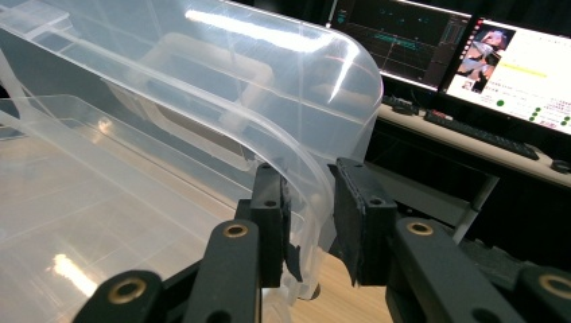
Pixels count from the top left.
Q: Report the depth value at the spot at pixel [256, 84]. (in inches) Answer in JSON.
A: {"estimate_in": 4.8}
Q: how far is the spot at pixel [387, 42] from the raised lid near [270, 81] in real life
(in inches) Answer in JSON.
A: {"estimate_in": 57.7}
Q: Camera distance of the raised lid near [270, 81] (inches)? Answer in JSON.
A: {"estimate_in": 4.9}
Q: Find the distance between the spot at pixel [276, 249] and the spot at pixel [256, 84]. (in inches) Answer in JSON.
A: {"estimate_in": 2.9}
Q: Quick one: depth of the spot at pixel [276, 249] (inches)? Answer in JSON.
A: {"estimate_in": 3.1}
Q: The spot at pixel [338, 269] or the spot at pixel [280, 144]: which one is nearer the camera? Answer in JSON.
A: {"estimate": "spot at pixel [280, 144]"}
Q: What depth does the camera see the spot at pixel [387, 42] at (inches)? Answer in JSON.
A: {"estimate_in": 54.9}
Q: camera to the spot at pixel [535, 211] distance pls
(in inches) Answer in JSON.
A: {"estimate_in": 66.9}
